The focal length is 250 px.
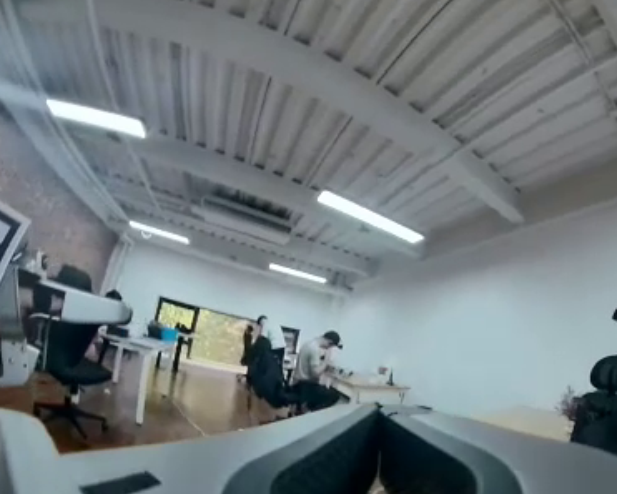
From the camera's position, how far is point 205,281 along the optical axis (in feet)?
16.196

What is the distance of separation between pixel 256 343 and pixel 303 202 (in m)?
1.697

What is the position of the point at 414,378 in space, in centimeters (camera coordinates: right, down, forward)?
(134.3, 174.1, 281.4)

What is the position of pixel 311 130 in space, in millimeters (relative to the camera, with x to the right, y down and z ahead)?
(-2, -1081, 2316)

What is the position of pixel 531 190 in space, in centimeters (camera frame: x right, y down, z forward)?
(219.6, -67.2, 190.9)

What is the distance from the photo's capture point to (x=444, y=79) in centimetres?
144.1

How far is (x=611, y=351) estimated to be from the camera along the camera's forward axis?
2.854ft

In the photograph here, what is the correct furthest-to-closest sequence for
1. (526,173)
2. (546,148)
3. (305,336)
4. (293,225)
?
(305,336) > (293,225) > (526,173) > (546,148)

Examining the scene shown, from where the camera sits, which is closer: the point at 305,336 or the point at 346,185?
the point at 346,185

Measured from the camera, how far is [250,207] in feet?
12.978

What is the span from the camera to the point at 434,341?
8.840 ft

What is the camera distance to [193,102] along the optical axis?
2.295 metres

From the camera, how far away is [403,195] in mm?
2757

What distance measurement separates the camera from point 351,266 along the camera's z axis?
15.591 feet

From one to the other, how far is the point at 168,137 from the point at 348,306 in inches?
169.13

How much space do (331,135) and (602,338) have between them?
289.8 centimetres

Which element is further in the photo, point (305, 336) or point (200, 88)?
point (305, 336)

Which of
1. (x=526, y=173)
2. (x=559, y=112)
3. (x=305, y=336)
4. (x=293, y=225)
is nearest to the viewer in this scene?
(x=559, y=112)

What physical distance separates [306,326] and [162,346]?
3230 millimetres

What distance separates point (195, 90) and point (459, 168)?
2.397m

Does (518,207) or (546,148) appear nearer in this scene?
(546,148)

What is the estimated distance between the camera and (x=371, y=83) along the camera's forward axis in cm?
164.5

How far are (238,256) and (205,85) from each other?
3294 millimetres
